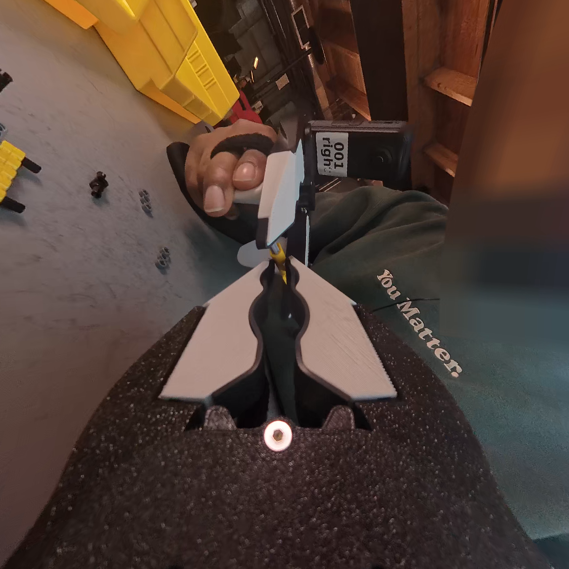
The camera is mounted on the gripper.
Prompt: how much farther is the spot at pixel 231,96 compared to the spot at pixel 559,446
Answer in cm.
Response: 27

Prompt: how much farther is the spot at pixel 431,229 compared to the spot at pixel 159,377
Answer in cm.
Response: 26

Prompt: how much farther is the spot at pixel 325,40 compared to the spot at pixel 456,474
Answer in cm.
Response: 483

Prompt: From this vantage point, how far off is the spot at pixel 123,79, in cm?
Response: 28

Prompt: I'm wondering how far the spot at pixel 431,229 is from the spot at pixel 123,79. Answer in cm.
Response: 43

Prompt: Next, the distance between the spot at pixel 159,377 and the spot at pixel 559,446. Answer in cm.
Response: 29

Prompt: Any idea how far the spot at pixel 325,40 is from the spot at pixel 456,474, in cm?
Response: 703

